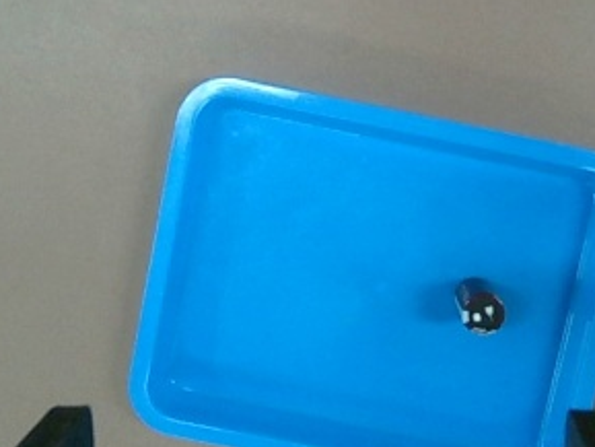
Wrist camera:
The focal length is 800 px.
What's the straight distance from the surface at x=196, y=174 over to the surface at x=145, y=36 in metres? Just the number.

0.108

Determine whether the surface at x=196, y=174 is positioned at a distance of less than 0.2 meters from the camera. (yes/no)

no

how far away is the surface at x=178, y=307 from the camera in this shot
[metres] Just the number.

0.613

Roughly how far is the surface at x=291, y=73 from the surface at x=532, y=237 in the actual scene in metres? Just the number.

0.218

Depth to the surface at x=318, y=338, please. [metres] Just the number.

0.614

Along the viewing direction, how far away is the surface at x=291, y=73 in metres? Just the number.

0.584

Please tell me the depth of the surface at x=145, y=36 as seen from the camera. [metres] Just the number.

0.588

